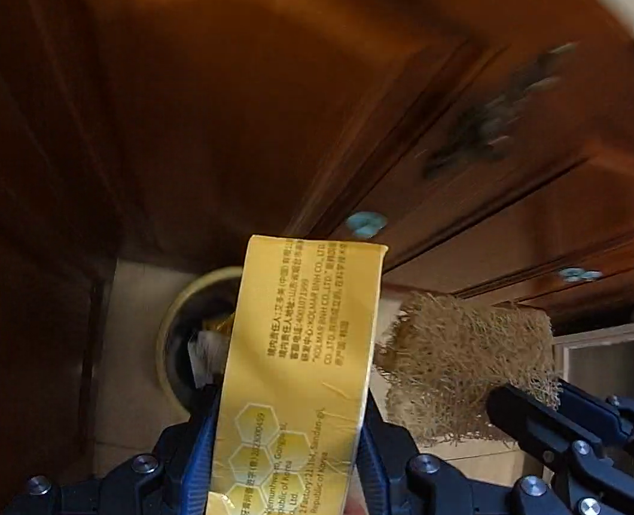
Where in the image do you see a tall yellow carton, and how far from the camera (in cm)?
(299, 396), 9.6 cm

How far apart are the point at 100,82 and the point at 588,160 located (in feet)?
1.121

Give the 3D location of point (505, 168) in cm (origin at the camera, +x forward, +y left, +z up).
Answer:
(25.3, -14.5, 7.1)

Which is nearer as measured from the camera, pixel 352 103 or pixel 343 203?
pixel 352 103

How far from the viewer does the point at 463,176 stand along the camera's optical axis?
10.78 inches

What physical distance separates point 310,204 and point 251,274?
0.253m

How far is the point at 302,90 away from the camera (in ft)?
0.655

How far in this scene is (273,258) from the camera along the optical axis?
0.107 metres

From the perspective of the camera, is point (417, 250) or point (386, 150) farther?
point (417, 250)

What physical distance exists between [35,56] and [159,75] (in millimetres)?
83

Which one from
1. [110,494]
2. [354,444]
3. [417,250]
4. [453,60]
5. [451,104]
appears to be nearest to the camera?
[110,494]

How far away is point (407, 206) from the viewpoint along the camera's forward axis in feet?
1.117

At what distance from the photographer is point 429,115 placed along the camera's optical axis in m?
0.210

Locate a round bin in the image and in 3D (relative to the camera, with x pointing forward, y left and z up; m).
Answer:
(190,332), at (0.607, 0.220, -0.129)

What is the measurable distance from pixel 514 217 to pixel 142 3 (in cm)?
35.0

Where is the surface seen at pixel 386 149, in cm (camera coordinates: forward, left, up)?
(25.3, -5.0, 7.7)

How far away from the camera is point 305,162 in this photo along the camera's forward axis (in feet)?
0.917

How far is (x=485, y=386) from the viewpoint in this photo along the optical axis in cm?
15.4

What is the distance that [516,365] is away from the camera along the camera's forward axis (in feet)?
0.512
